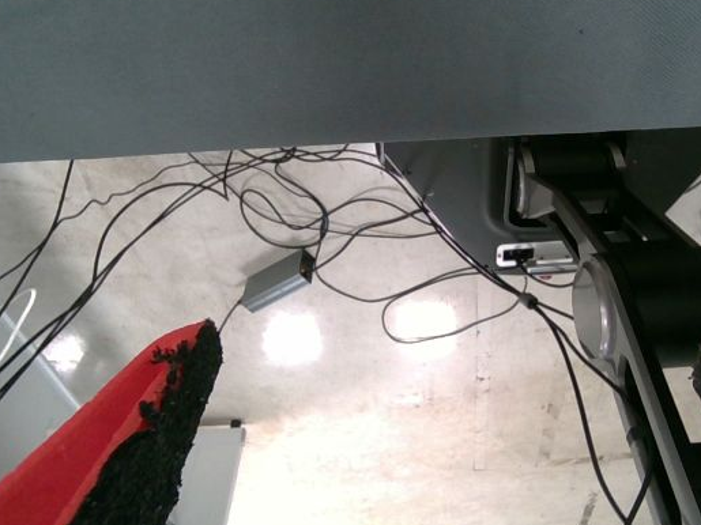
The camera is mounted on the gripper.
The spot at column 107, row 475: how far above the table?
Its height is 16.1 centimetres.

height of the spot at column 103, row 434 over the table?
Its height is 15.5 centimetres.

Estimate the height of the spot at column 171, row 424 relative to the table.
Its height is 15.0 centimetres.

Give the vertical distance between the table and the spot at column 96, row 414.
Its height is 15.2 centimetres.

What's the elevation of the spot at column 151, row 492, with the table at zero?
Its height is 15.8 centimetres.

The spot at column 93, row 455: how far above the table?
It's 15.8 centimetres up.

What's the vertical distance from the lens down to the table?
It's 19.2 centimetres up.

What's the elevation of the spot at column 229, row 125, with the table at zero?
Its height is 0.0 centimetres.

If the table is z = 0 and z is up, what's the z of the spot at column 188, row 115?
Its height is 0.0 centimetres.

